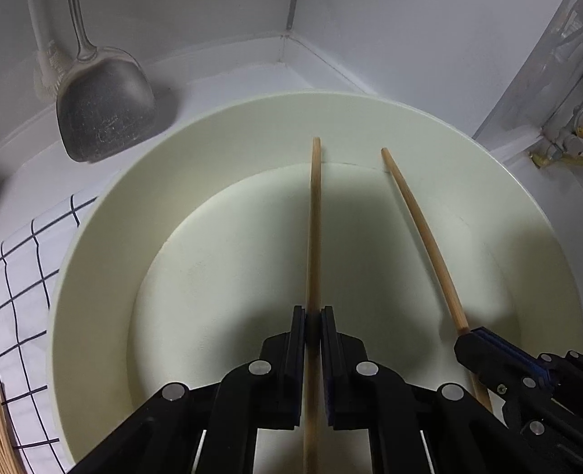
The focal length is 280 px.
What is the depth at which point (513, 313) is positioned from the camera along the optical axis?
15.4cm

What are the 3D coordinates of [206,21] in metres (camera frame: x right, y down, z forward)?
(-0.098, -0.236, 0.227)

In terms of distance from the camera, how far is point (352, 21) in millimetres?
201

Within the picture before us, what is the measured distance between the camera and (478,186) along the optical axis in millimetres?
164

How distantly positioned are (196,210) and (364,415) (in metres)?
0.145

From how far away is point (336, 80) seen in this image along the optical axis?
0.249 metres

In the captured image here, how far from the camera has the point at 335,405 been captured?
0.066 metres

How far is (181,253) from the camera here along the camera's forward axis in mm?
153

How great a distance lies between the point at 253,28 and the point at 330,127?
215mm

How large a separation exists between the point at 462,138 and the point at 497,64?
61mm

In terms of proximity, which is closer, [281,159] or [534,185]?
[281,159]

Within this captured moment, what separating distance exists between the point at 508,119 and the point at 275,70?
0.866 ft

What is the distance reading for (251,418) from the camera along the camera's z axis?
0.060 meters

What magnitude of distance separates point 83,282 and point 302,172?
0.147m

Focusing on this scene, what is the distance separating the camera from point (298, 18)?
26.1cm

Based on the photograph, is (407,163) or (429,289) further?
(407,163)

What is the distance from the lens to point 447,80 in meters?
0.156

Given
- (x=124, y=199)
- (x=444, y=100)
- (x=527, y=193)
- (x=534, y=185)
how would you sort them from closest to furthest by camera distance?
(x=124, y=199) → (x=527, y=193) → (x=444, y=100) → (x=534, y=185)

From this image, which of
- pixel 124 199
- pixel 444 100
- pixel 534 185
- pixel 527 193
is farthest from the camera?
pixel 534 185

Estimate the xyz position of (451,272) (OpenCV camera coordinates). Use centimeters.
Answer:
(11.0, 2.4, 16.7)

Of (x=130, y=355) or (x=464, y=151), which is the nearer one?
(x=130, y=355)

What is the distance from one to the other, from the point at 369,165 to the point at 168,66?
245 millimetres

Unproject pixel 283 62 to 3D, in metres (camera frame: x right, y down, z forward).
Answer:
(-0.014, -0.224, 0.307)
